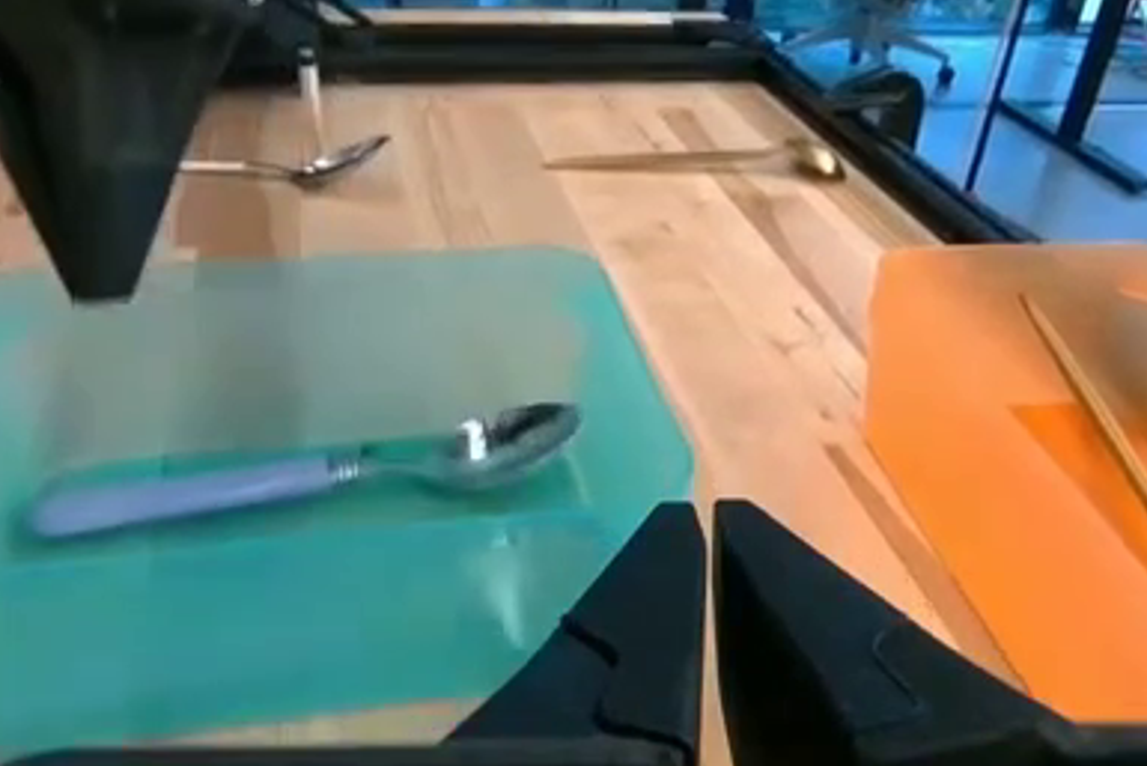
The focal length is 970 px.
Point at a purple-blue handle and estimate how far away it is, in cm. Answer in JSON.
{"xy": [84, 508], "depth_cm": 28.4}
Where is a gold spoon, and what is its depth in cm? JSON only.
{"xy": [814, 162], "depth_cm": 56.8}
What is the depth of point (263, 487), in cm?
29.2
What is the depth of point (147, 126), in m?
0.23
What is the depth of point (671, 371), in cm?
38.7
